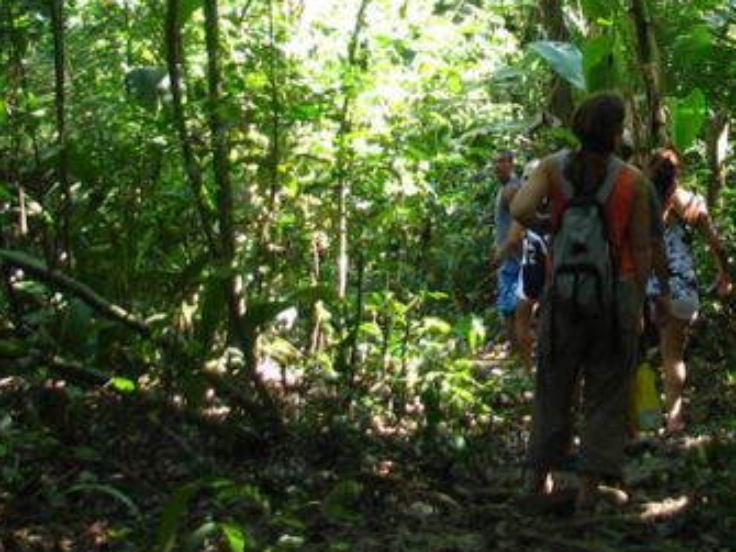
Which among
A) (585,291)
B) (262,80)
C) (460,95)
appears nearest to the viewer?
(585,291)

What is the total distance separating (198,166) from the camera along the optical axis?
6310 millimetres

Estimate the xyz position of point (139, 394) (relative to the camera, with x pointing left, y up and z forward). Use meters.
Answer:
(0.95, -0.49, 6.04)

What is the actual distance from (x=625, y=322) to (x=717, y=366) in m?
3.58

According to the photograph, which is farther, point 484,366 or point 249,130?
point 484,366

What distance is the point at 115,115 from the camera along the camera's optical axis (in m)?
7.52

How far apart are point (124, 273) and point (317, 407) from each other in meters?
1.11

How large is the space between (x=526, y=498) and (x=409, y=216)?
2189mm

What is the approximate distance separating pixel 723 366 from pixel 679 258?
1.86 m

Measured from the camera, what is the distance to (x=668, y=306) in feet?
22.6

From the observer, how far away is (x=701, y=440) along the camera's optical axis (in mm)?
6761

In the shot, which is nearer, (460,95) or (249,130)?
(249,130)

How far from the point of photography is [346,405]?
6747 mm

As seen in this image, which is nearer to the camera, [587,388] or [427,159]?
[587,388]

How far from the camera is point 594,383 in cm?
582

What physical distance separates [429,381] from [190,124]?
5.88 feet

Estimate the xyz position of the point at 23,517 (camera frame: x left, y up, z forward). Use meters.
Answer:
(1.20, -0.84, 5.11)

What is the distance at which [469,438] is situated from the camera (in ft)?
23.0

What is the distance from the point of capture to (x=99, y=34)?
25.5 feet

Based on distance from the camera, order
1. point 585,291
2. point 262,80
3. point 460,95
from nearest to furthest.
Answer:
point 585,291
point 262,80
point 460,95

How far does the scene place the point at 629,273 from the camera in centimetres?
577

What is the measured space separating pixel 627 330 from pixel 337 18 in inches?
210

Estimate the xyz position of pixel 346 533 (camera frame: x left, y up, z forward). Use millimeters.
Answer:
(75, -1013, 5585)
